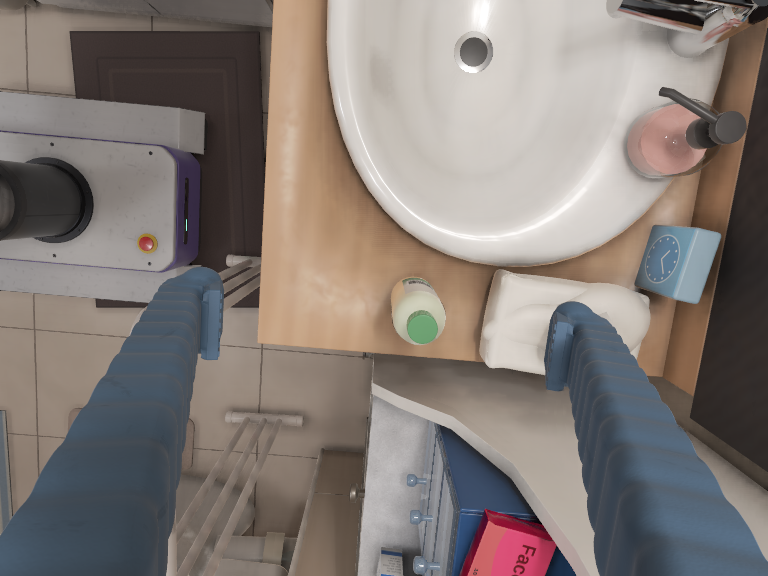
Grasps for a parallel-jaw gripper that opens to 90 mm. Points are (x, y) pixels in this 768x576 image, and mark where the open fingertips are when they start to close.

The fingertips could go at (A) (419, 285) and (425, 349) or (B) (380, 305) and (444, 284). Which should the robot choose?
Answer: A

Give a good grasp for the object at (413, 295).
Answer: [[387, 329], [451, 309]]

